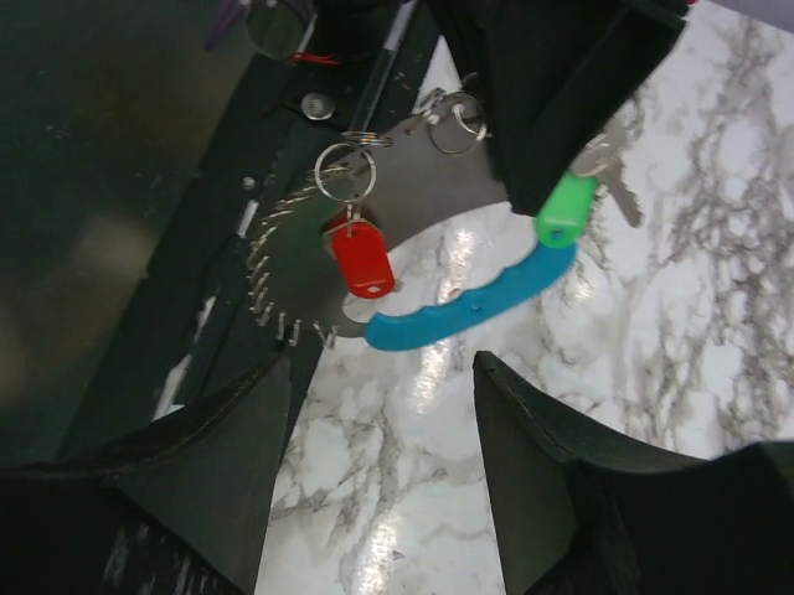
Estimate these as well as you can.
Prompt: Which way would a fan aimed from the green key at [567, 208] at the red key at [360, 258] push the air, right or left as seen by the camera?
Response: left

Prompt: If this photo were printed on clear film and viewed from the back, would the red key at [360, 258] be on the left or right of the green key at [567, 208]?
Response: right

